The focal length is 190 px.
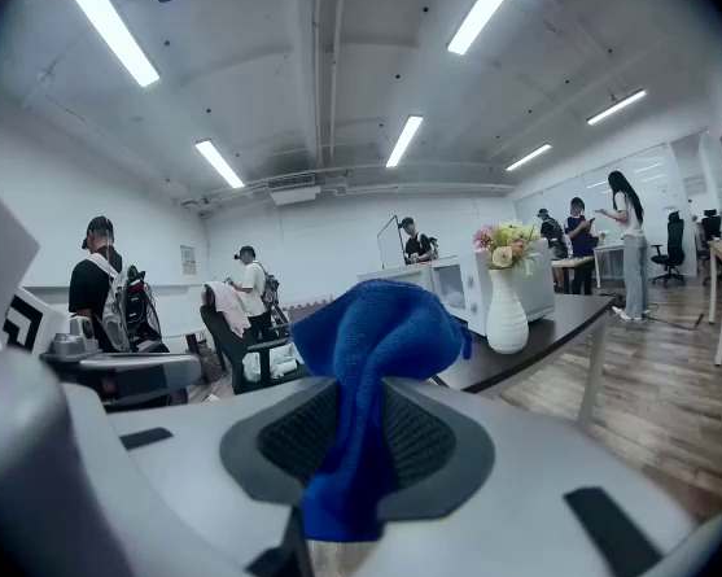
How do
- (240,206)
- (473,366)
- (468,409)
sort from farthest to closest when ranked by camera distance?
(240,206)
(473,366)
(468,409)

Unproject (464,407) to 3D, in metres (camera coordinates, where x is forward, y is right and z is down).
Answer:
(0.064, 0.040, 0.046)

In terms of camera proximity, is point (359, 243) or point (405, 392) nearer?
point (405, 392)

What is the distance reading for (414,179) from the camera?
13.362 ft

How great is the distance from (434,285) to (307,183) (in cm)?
346.0

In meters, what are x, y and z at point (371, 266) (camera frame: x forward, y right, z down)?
(4.429, 0.238, -0.503)

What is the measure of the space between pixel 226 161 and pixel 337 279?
3.04 metres

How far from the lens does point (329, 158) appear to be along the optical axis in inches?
139.84

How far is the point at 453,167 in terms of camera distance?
417.1 cm

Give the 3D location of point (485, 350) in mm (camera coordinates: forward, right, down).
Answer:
(461, 331, 168)

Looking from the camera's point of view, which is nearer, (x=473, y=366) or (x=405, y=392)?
(x=405, y=392)

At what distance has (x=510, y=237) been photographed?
0.35m

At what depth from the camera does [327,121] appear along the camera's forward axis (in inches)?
98.93

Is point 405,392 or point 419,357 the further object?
point 419,357

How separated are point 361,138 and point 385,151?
0.77 m

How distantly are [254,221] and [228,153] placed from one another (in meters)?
1.62

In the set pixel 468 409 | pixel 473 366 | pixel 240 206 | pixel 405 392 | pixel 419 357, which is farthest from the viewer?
pixel 240 206

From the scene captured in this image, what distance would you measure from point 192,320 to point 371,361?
4.46m

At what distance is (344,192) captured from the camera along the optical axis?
394.3cm

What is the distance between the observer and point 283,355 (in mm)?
1402

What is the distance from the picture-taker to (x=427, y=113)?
8.993 ft

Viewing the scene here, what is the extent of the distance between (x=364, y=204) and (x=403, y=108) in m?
2.19

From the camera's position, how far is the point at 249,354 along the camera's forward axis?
126.2cm
